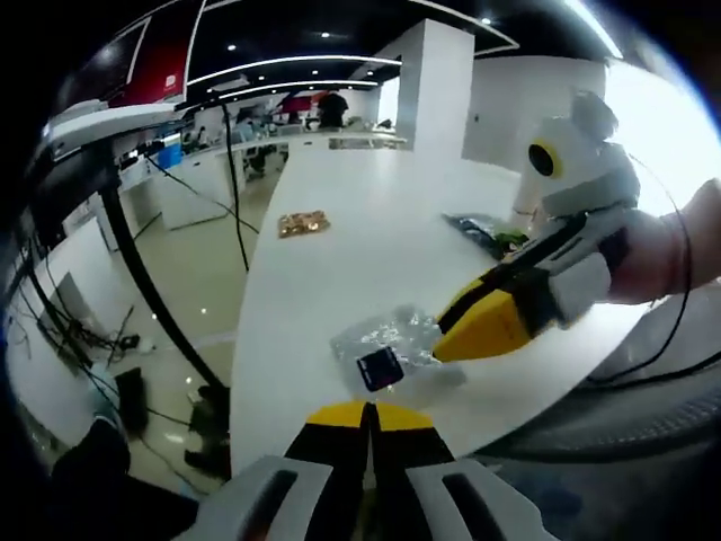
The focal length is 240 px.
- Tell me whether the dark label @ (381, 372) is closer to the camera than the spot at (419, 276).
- Yep
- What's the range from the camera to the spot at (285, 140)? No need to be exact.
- Around 186 centimeters
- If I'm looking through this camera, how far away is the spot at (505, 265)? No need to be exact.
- Around 13 centimeters
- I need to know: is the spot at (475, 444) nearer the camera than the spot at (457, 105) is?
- Yep
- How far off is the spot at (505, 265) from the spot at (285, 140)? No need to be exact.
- Around 246 centimeters
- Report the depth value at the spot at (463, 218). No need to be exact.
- Around 33 centimeters
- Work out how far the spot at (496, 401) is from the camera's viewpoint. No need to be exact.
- Around 12 centimeters
